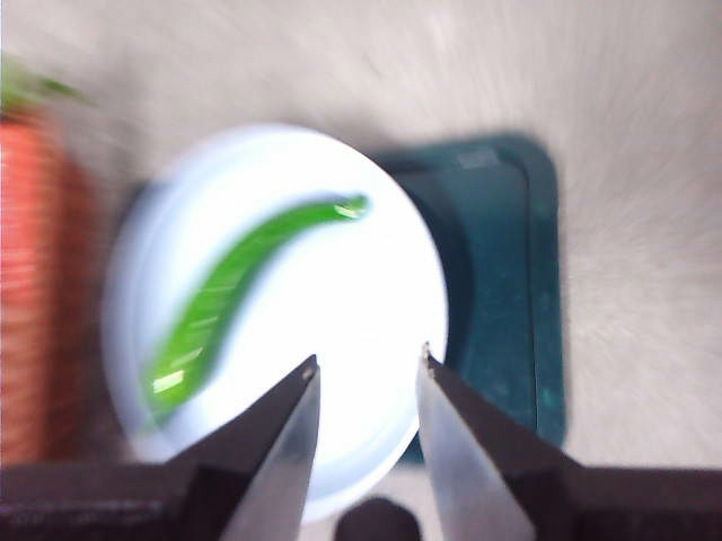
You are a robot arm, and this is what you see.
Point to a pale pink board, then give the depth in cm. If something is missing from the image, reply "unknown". unknown
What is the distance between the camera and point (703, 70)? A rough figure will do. 21 cm.
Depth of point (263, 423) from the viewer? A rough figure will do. 9 cm.
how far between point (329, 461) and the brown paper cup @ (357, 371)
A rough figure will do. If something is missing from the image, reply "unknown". unknown
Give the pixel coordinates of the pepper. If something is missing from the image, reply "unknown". (237, 282)
